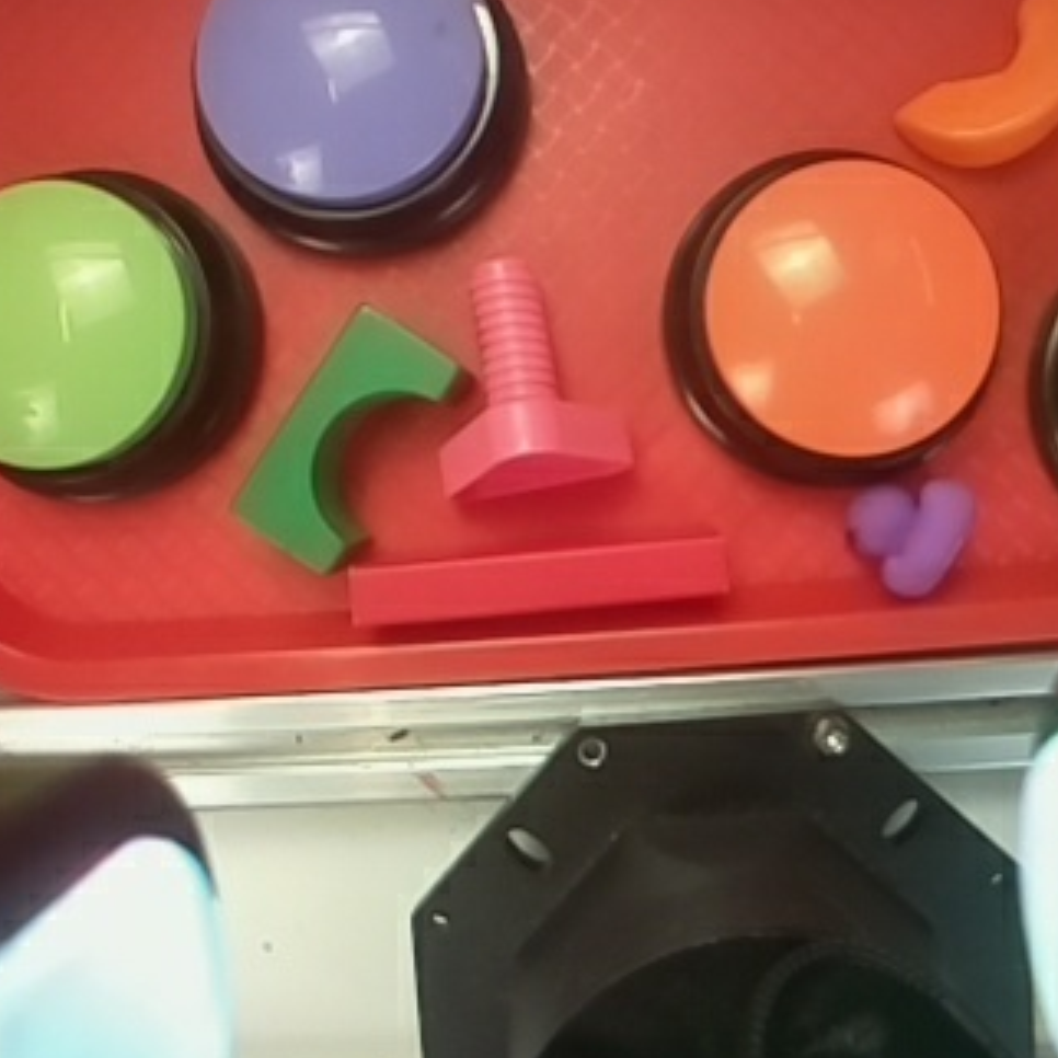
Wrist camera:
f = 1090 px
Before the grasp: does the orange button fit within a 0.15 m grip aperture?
yep

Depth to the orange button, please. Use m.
0.26 m

